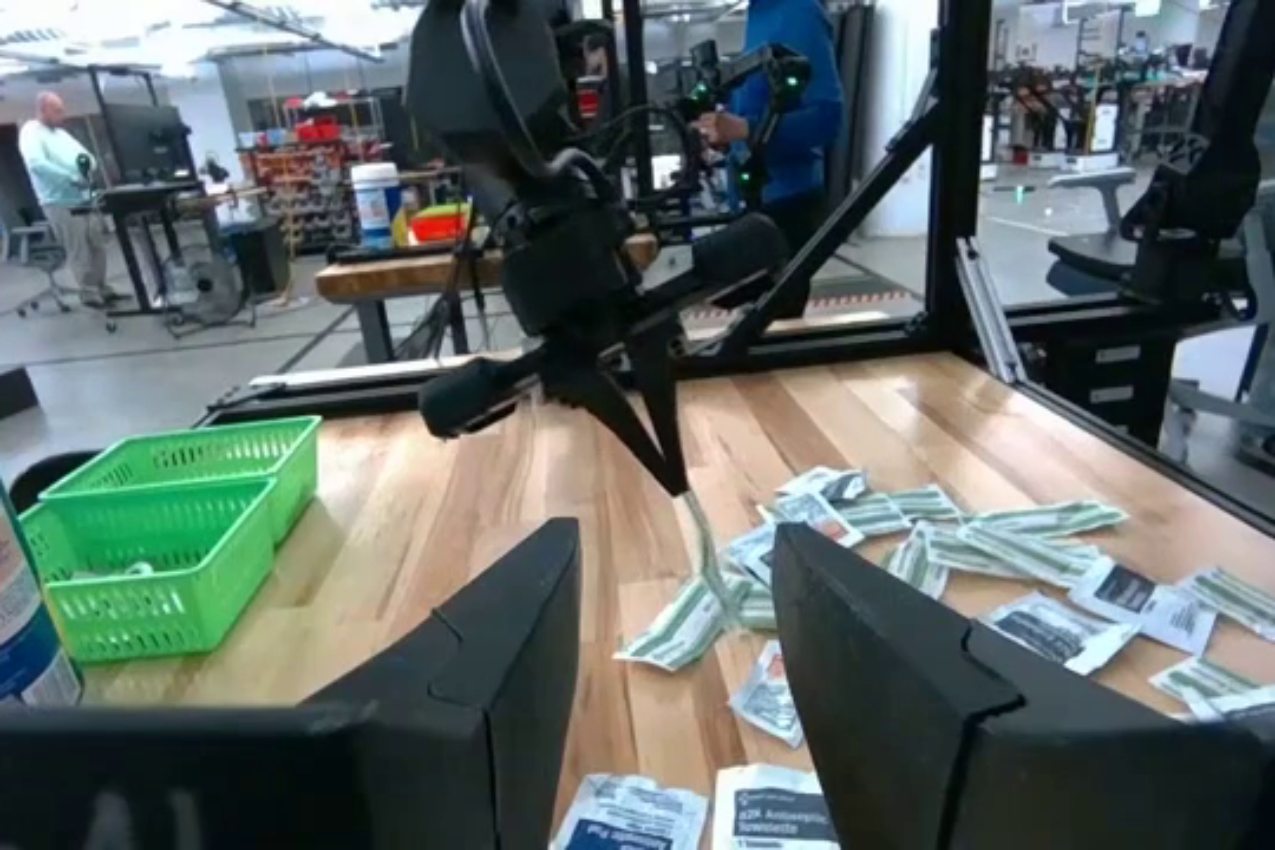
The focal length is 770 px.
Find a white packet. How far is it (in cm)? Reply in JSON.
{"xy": [629, 813], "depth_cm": 29.2}
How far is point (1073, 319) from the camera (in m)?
0.780
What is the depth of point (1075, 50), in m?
4.168
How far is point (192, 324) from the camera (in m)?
4.857
